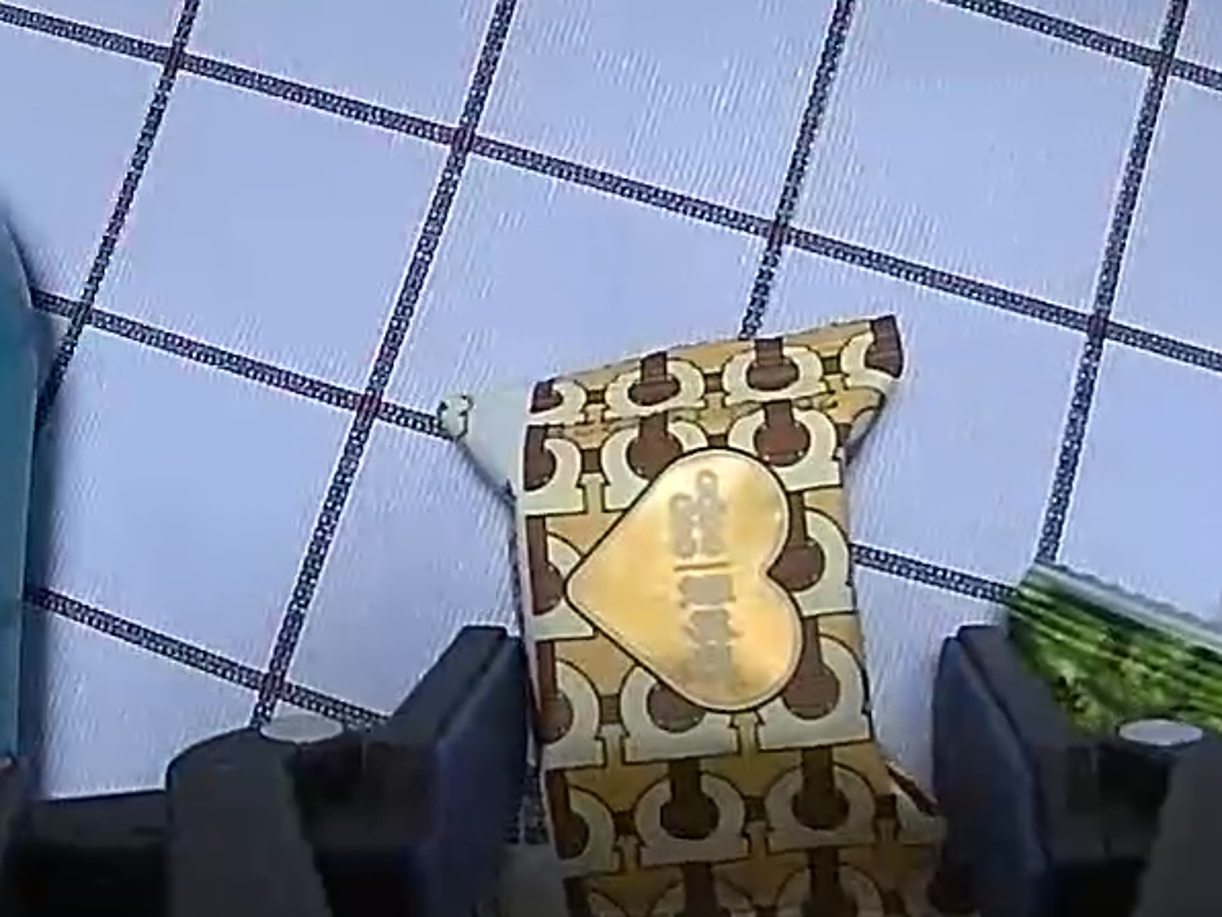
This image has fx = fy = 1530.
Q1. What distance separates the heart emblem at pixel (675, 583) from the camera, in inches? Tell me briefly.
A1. 6.1 inches or so.

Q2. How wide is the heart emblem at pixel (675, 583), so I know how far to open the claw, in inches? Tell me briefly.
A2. The heart emblem at pixel (675, 583): about 0.9 inches.

